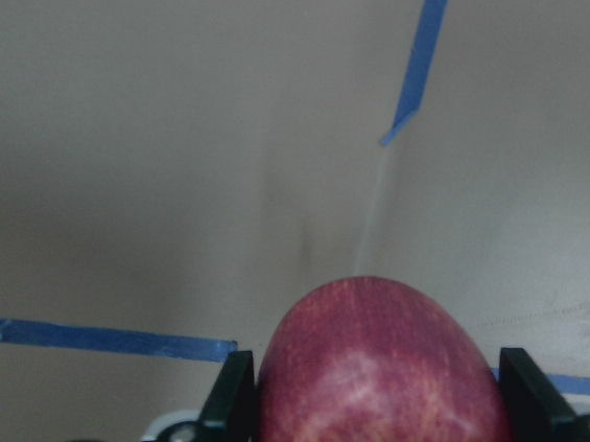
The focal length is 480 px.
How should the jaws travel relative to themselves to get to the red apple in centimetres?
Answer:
0.5 centimetres left; 2.2 centimetres up; 4.2 centimetres back
